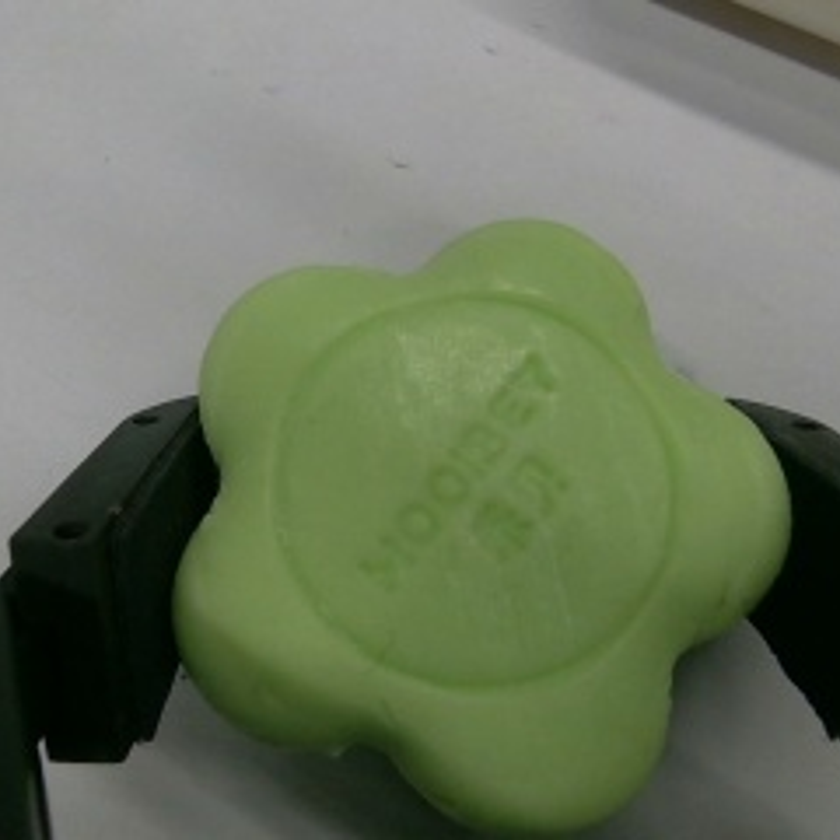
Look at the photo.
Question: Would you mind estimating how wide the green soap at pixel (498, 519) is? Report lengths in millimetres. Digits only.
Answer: 54

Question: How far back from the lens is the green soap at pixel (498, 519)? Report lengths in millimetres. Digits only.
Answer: 65

